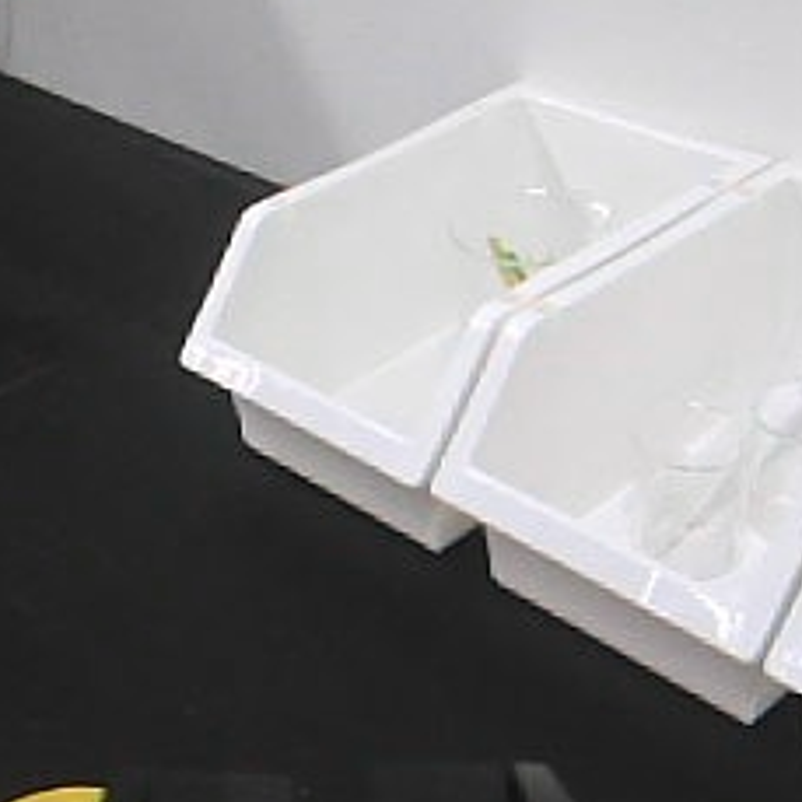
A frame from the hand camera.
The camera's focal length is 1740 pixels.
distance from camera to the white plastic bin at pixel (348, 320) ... 84.0 centimeters
